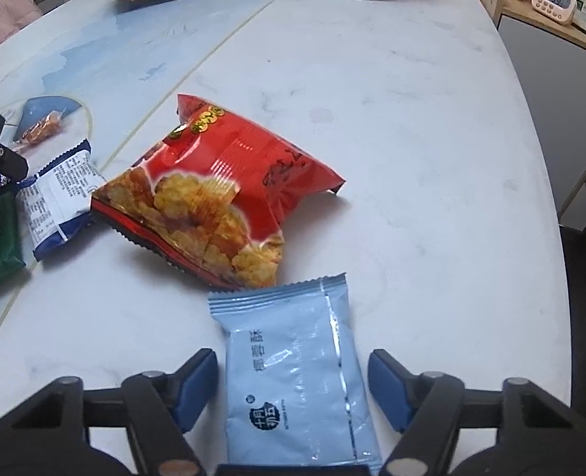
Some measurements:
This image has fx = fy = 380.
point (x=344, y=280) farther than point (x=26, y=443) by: 116 mm
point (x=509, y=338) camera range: 167 mm
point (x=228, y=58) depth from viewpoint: 338 mm
